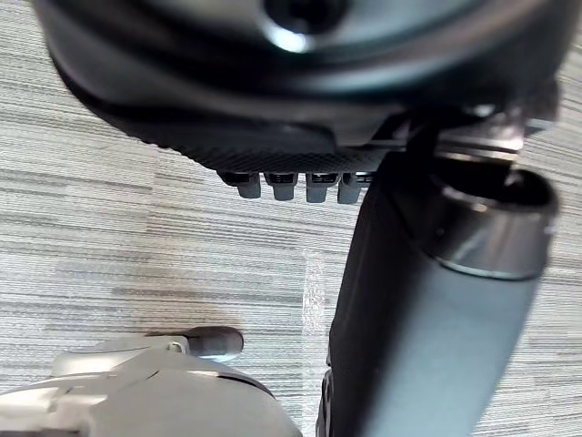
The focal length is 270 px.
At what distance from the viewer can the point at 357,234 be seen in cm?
6.0

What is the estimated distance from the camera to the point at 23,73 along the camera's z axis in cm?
51.3

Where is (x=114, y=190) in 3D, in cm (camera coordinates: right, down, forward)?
(-35.7, -7.8, 51.7)

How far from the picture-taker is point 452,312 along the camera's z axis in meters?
0.039

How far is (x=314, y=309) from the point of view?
1.860ft

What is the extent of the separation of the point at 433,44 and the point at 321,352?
0.588 meters

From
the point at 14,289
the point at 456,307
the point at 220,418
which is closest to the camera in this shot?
the point at 456,307

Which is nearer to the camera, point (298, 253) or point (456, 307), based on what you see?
point (456, 307)

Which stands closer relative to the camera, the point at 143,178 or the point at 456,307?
the point at 456,307

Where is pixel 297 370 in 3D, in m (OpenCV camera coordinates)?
(-0.008, 0.275, 0.538)

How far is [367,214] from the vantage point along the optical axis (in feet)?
0.173

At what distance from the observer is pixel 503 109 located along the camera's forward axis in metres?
0.039

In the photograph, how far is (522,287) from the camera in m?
0.038

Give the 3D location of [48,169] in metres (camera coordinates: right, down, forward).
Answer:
(-0.467, -0.114, 0.497)

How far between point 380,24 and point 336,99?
11mm

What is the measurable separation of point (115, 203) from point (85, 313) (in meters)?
0.203

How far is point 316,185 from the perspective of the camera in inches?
4.85

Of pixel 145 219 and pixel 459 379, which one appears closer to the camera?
pixel 459 379

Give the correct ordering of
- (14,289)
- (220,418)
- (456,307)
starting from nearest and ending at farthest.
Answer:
(456,307)
(220,418)
(14,289)

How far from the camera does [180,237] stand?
528 millimetres

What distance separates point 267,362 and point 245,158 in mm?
541

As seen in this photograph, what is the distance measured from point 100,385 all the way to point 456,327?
5.39 inches
